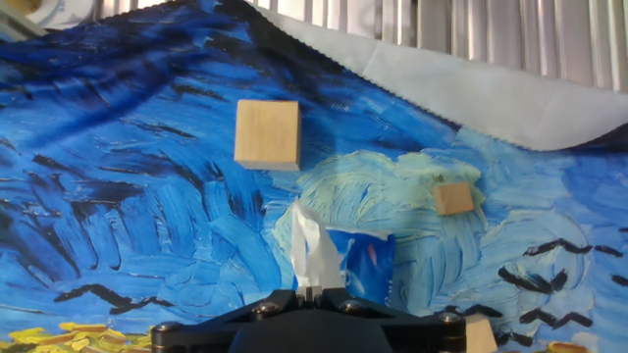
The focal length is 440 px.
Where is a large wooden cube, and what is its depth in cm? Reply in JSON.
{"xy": [269, 119], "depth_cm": 42.0}
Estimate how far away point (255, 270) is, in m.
0.452
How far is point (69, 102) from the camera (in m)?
0.478
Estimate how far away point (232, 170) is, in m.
0.467
